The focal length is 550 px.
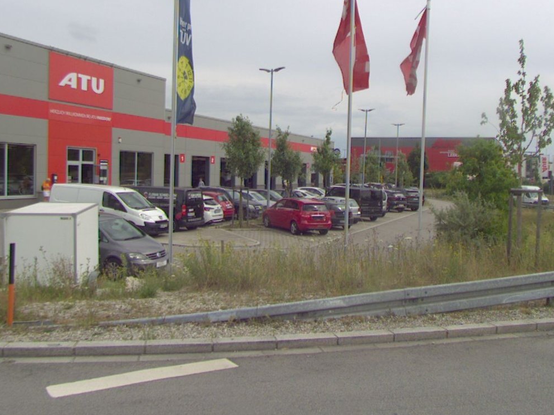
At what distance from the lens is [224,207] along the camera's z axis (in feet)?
94.0

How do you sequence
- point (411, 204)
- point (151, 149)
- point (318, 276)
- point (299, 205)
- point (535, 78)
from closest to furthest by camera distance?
1. point (318, 276)
2. point (535, 78)
3. point (299, 205)
4. point (151, 149)
5. point (411, 204)

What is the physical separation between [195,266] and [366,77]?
8.49 m

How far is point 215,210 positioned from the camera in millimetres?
26354

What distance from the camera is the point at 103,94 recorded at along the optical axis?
35.7 metres

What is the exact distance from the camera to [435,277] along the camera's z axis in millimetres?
9006

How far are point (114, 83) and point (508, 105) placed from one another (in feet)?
98.1

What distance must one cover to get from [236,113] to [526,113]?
1638 cm

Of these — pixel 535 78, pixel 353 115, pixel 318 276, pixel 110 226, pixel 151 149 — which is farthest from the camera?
pixel 151 149

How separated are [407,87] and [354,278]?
12.4m

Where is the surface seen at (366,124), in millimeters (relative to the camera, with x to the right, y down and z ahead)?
(7581, -6714, 46753)

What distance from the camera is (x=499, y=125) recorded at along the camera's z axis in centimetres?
1231

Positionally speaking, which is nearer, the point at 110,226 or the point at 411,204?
the point at 110,226

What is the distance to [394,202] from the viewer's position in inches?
1668

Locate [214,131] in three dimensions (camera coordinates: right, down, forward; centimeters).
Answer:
(-579, -684, 5087)

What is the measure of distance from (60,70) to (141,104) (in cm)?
780

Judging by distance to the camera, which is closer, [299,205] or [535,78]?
[535,78]

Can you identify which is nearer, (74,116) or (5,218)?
(5,218)

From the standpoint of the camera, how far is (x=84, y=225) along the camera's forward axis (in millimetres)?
11499

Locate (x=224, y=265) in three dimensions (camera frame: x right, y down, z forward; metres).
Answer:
(-0.81, 0.85, 8.43)

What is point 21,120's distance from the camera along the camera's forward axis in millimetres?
30012

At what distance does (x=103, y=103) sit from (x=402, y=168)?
3652cm

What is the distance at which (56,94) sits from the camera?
32081 millimetres
